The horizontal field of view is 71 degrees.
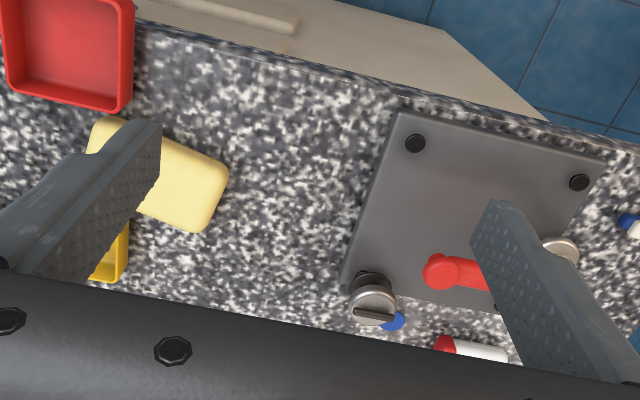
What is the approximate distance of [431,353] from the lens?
0.067 m

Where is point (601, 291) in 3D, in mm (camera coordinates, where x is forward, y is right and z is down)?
(448, 282, 92)

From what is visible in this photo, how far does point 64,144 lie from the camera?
37.3 cm

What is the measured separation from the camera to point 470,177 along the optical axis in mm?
368

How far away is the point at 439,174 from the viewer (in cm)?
36.6

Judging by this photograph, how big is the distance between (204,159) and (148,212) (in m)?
0.067

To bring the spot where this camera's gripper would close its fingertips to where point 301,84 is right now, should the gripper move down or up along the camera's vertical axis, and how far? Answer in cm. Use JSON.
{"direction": "up", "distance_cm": 8.4}

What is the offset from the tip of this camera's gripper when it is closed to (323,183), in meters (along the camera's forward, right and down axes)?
(0.236, 0.001, -0.010)

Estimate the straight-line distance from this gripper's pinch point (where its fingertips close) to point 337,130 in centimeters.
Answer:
21.7

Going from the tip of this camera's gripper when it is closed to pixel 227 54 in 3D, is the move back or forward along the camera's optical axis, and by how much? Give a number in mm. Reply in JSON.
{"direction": "forward", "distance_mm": 180}

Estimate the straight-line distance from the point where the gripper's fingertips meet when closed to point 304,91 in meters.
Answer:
0.210

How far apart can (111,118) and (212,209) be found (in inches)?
4.10

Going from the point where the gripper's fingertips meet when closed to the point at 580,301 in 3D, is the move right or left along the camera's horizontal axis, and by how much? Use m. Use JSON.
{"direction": "right", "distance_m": 0.063}

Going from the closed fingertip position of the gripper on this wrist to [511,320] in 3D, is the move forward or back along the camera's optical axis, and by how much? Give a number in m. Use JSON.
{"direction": "back", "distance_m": 0.028}

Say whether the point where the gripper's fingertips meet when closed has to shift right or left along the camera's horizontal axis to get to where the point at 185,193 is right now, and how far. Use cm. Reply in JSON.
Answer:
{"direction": "left", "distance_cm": 11.1}

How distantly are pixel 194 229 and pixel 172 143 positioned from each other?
0.075 metres

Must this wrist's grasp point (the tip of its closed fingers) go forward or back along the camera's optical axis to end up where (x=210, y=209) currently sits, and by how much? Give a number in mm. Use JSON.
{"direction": "forward", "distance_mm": 220}

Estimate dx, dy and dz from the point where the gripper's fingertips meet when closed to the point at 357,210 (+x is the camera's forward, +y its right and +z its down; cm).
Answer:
(25.0, 3.2, 1.4)

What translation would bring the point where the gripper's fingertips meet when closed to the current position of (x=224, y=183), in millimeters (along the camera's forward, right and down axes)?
(211, -80, -9)

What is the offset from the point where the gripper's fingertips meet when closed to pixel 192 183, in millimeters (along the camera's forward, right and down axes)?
(203, -104, -9)
